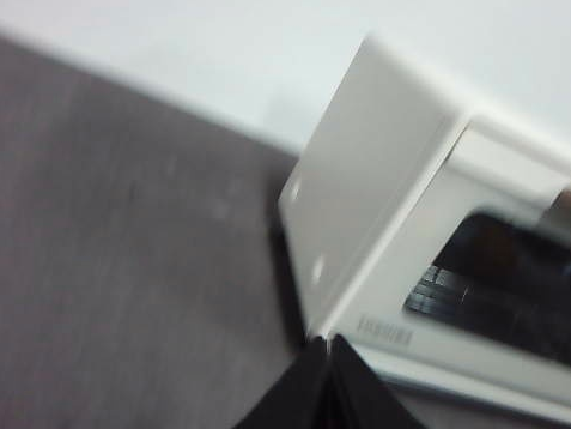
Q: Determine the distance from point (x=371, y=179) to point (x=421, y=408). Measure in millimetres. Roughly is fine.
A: 180
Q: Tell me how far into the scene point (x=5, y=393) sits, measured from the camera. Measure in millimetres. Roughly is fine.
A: 263
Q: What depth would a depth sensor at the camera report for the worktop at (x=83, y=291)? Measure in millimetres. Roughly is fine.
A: 342
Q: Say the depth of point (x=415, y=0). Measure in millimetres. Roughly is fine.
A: 683
